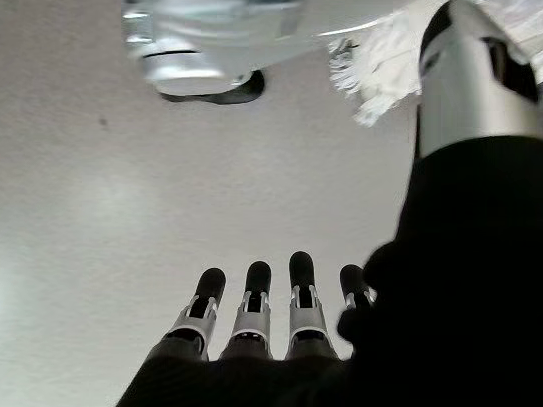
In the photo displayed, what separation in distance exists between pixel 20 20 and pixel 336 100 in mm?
564

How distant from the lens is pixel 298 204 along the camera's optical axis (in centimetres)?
65.2

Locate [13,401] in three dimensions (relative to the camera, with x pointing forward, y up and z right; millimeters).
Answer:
(596, -374, -486)

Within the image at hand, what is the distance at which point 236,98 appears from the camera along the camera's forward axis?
582 millimetres

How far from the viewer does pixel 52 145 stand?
21.10 inches

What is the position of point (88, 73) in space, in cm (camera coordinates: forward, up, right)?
(53.3, 22.4, -31.3)

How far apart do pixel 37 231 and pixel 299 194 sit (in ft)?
1.592

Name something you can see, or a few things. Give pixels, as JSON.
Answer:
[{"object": "cushion", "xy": [386, 61]}]

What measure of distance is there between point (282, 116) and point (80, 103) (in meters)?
0.360

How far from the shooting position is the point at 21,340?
0.582 metres

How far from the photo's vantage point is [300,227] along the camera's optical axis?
66.1 centimetres

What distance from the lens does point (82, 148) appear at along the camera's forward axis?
21.53 inches

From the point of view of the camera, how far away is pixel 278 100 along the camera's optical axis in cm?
60.8

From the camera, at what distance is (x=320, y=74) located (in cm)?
61.7

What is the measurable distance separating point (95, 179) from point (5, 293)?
0.844 ft
